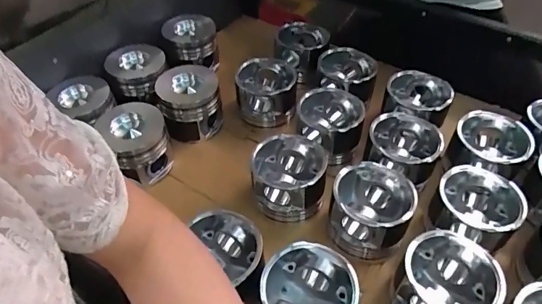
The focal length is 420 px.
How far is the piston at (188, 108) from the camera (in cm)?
79.7
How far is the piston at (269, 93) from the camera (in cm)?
82.2
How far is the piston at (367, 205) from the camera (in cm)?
60.4
